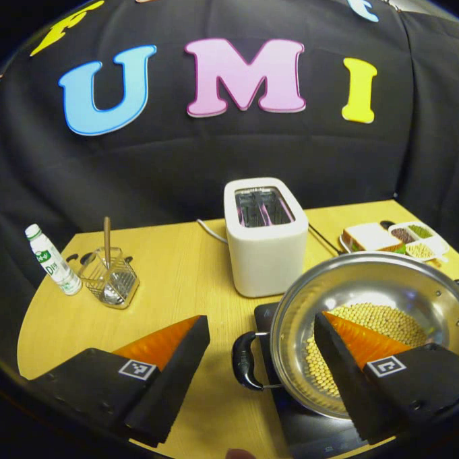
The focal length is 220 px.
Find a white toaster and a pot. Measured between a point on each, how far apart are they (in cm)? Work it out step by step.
White toaster: pixel (257, 240), depth: about 29.8 cm
Pot: pixel (377, 278), depth: about 26.3 cm
Gap in the image plane: about 18.1 cm
Depth gap = 29.8 - 26.3 = 3.5 cm
Total distance = sqrt(gap in the image plane^2 + depth gap^2) = sqrt(18.1^2 + 3.5^2) = 18.4 cm
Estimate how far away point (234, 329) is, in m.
0.319
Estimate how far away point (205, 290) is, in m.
0.398
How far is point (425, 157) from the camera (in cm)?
71.0
